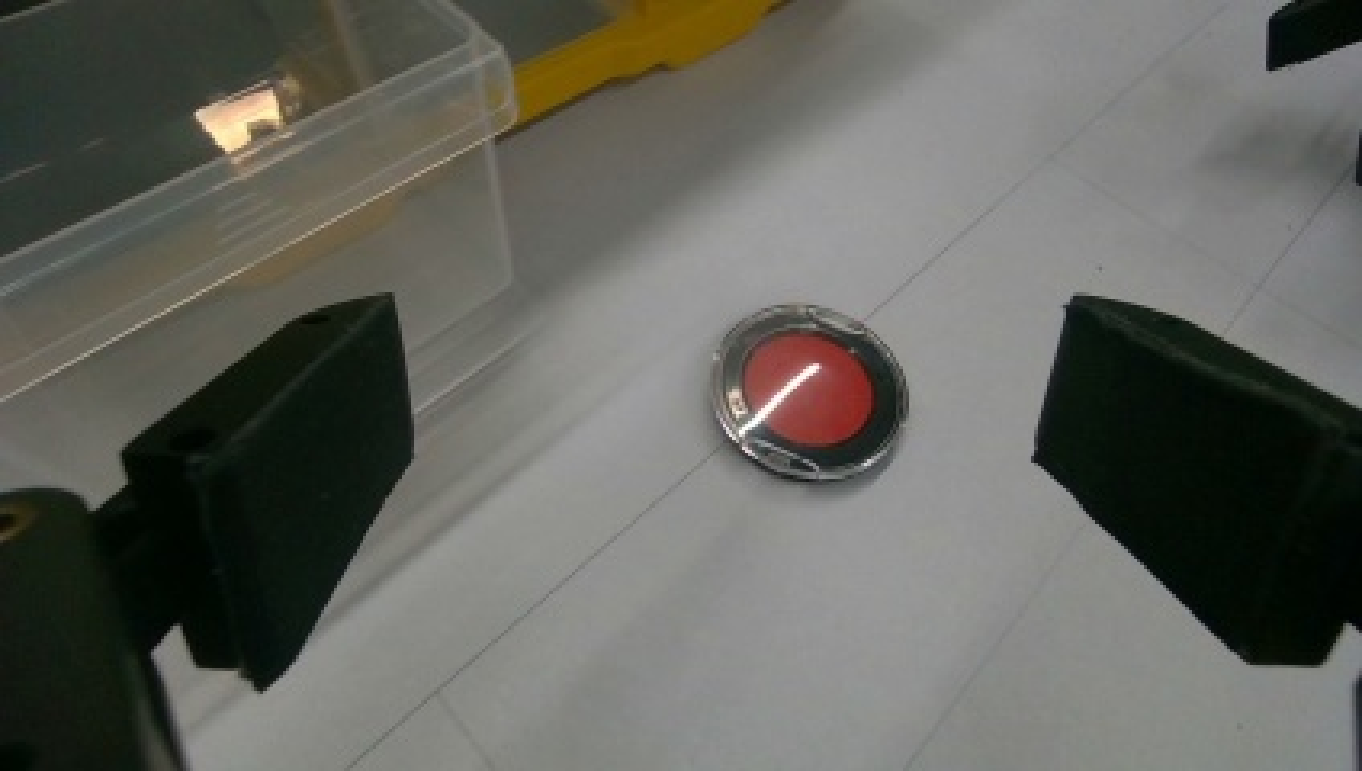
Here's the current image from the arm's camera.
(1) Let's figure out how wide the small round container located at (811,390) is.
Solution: 6.1 centimetres or so.
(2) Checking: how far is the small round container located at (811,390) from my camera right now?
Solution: 21.8 centimetres from the camera.
